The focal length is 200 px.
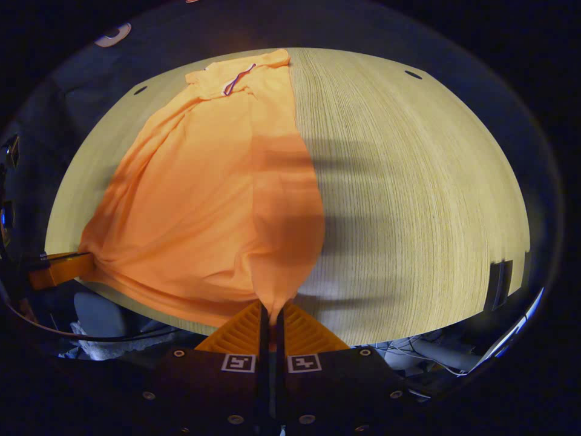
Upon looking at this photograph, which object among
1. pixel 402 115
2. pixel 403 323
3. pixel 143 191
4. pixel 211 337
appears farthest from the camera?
pixel 402 115

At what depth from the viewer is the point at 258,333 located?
91 millimetres

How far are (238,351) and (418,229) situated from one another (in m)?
0.180

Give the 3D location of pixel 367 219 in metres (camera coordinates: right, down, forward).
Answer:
(0.068, 0.001, 0.162)

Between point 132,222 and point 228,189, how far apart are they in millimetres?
117

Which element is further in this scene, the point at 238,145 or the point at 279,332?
the point at 238,145

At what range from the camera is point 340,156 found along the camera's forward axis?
184mm

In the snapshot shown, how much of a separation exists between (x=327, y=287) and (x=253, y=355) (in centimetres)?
9.3

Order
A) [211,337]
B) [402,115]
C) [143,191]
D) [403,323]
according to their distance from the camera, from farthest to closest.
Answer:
1. [402,115]
2. [143,191]
3. [403,323]
4. [211,337]

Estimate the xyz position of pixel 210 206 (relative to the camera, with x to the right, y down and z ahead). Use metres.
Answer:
(-0.070, -0.012, 0.162)

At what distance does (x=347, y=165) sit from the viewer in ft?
0.591

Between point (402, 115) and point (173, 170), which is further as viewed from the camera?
point (402, 115)

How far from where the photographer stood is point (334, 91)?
230 mm

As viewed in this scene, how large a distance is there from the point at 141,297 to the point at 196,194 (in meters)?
0.133

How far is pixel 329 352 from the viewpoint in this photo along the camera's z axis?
0.066 meters

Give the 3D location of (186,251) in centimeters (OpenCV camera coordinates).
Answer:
(-9.0, 3.3, 14.8)

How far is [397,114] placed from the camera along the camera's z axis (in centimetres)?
20.9

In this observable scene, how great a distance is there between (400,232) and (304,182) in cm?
10.2

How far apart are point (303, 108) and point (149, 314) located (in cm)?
32.5

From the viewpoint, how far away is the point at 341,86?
23.7cm

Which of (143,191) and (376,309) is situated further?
(143,191)

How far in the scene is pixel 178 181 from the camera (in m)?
0.172

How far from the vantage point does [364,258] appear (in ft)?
0.496
